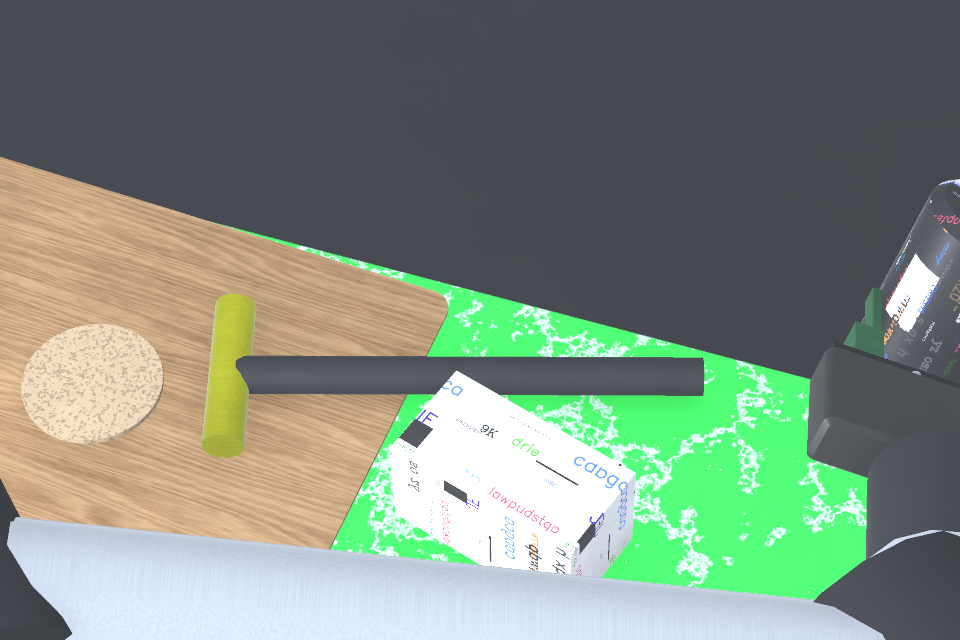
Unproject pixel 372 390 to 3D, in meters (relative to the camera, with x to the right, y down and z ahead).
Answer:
(-0.069, 0.045, 1.588)

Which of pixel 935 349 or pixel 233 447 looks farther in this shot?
pixel 233 447

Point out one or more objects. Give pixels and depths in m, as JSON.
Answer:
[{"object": "hammer", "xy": [407, 375], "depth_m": 1.583}]

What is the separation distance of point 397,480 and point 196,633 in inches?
20.00

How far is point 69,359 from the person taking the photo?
5.312 feet

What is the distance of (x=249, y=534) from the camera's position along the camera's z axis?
1.543 meters

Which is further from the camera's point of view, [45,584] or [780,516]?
[780,516]

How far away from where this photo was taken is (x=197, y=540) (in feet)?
3.424

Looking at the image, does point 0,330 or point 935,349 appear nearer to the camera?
point 935,349

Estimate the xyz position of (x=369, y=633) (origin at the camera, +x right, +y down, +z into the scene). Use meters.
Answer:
(-0.045, 0.129, 1.024)

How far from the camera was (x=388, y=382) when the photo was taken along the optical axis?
1.584m

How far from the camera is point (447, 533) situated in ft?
5.008

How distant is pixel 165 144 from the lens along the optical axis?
2241 millimetres

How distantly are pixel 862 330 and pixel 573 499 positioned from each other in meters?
0.264

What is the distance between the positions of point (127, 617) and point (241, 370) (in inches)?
22.90

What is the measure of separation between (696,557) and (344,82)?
0.698 metres

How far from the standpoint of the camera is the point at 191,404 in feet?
5.253

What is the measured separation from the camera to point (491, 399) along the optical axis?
59.47 inches
